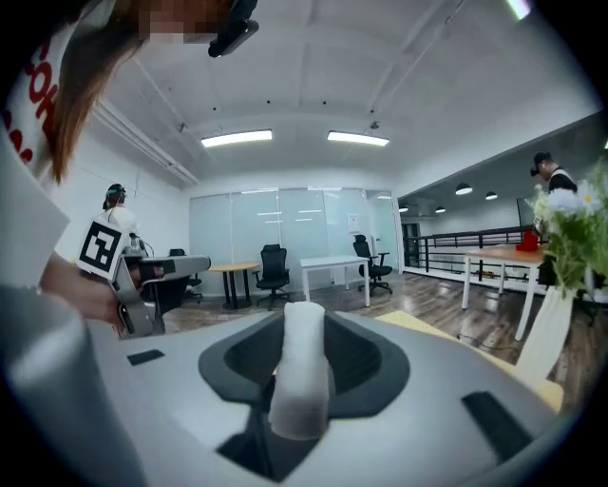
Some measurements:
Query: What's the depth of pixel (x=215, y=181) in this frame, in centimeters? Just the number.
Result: 288.5
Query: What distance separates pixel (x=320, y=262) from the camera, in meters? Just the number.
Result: 2.172
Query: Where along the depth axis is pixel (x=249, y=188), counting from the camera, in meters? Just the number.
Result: 2.978
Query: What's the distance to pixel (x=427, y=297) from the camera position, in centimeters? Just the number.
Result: 172.9
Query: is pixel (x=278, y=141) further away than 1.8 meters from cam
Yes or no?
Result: yes
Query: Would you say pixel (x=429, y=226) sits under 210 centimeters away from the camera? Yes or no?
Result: no
